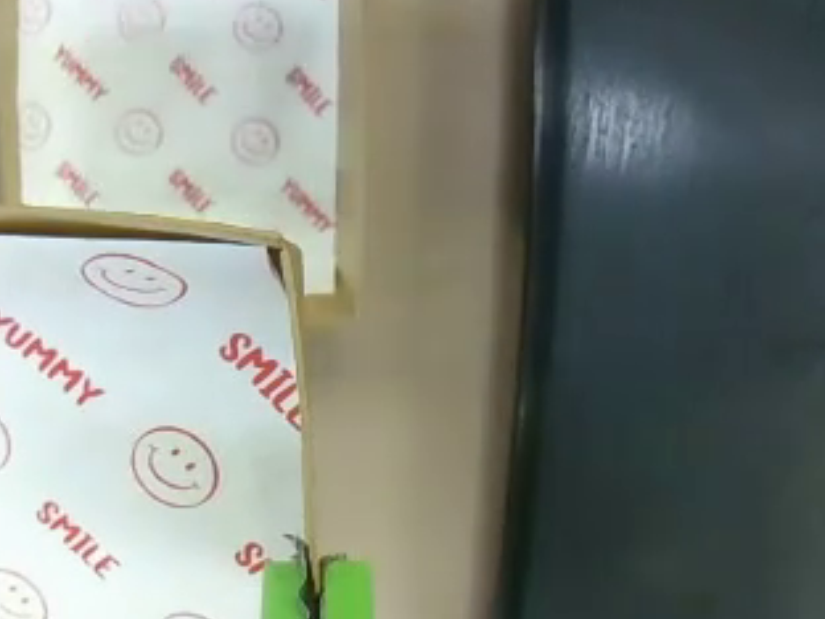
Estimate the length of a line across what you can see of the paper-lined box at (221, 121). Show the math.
Real span ≈ 14.0 cm
Opposite edges: (0, 125), (357, 120)
Span in the image = √((357 − 0)² + (125 − 120)²) = 357 px
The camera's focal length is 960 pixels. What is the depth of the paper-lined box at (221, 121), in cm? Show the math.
Depth = focal length × real span / span in the image = 960 × 14.0 / 357 = 37.6 cm
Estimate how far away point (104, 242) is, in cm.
13.5
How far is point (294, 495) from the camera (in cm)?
15.0
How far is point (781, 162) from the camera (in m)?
0.351
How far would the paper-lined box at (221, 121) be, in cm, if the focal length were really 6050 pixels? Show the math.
Depth = focal length × real span / span in the image = 6050 × 14.0 / 357 = 237.3 cm
